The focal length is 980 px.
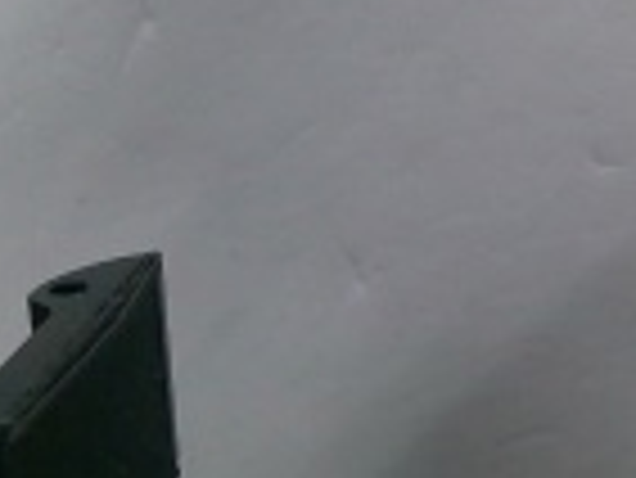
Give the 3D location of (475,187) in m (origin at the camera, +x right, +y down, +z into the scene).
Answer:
(0.021, -0.007, 0.127)

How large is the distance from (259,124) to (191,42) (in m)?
0.01

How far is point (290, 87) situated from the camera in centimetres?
12.9

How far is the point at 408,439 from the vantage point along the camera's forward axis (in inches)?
5.34

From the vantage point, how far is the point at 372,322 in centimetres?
13.3

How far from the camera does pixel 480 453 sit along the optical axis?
0.441ft

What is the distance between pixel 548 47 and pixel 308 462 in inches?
2.59

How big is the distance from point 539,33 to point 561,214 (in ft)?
0.08

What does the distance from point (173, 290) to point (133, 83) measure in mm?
28

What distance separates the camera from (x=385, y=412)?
0.445 feet

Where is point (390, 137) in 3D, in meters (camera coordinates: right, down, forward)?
(0.010, -0.013, 0.128)

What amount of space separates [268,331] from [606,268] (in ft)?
0.15

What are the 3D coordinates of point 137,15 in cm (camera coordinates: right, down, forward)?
(-2.3, -2.9, 13.0)

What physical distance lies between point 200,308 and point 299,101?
0.104ft

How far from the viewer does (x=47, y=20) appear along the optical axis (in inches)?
5.19

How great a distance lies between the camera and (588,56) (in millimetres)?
122

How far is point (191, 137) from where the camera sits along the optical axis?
13.2cm

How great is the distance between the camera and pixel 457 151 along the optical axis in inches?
4.99
